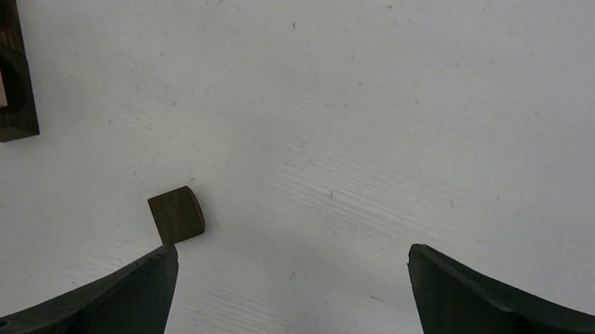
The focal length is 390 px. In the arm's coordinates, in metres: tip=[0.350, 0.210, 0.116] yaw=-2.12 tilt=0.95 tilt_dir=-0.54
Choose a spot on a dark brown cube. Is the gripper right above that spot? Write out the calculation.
Dark brown cube: at (176, 212)
Spot straight below the gripper: (300, 237)
Gap right in the image ≈ -0.084 m
Gap up in the image ≈ 0.018 m
Image right, in the arm's axes = (cos(yaw), sin(yaw)) = (cos(-2.12), sin(-2.12)) = (-0.522, -0.853)
Image up, in the arm's axes = (-sin(yaw), cos(yaw)) = (0.853, -0.522)
Move = gap right × image right + gap up × image up = -0.084 × (-0.522, -0.853) + 0.018 × (0.853, -0.522) = (0.059, 0.062) m
New position = tip + move = (0.350, 0.210) + (0.059, 0.062) = (0.409, 0.272) m
Distance to move = √(0.059² + 0.062²) = 0.086 m
Lined up (within 0.02 m)? 0.086 ≥ 0.02, so no
